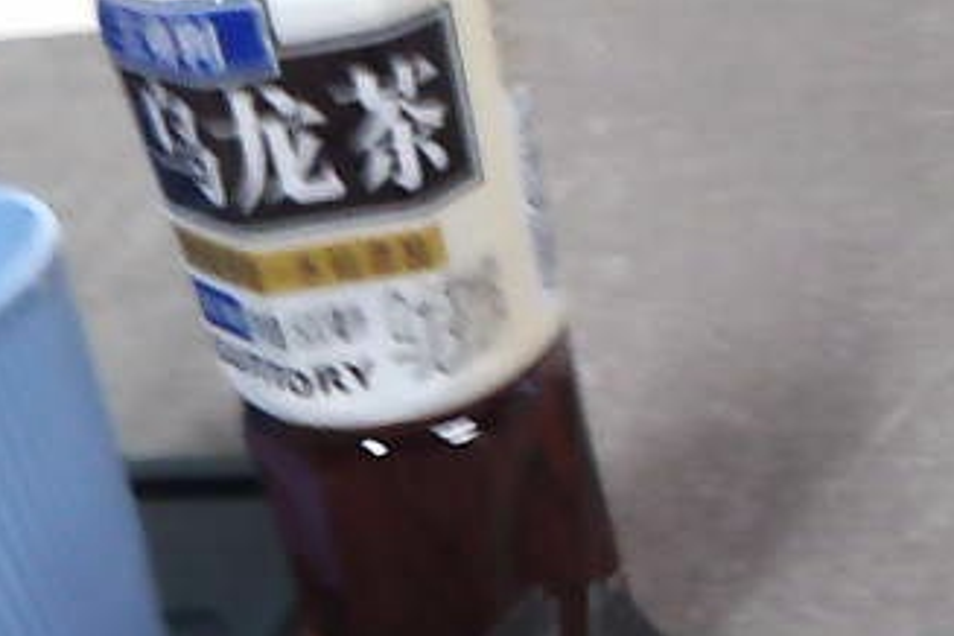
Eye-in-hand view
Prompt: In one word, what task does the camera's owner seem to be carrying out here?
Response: Grasping

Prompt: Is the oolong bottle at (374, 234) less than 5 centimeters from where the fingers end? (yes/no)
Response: No.

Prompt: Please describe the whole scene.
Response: A bottle of dark brown drink with a cream and white label stands tilted in the view, against a plain greyish-beige surface. The label has large white Chinese characters on a black panel. A light blue ridged object is at the left edge, and the picture is somewhat blurry.

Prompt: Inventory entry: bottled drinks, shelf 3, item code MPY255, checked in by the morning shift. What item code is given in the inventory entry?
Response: MPY255

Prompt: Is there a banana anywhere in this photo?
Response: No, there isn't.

